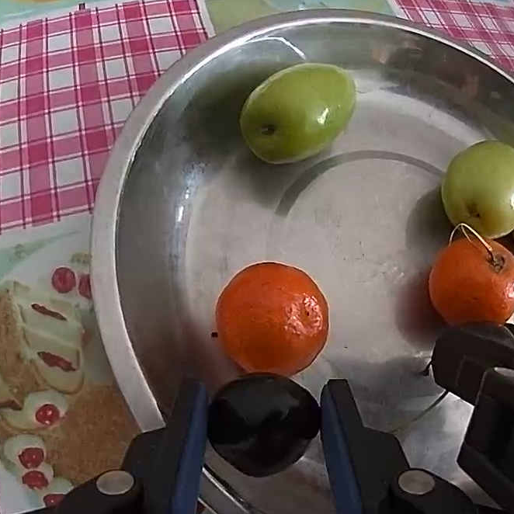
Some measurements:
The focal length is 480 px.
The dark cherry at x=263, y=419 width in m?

0.027

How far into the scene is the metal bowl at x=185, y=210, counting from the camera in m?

0.180

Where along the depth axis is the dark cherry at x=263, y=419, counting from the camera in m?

0.114

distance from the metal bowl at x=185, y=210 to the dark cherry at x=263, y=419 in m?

0.094

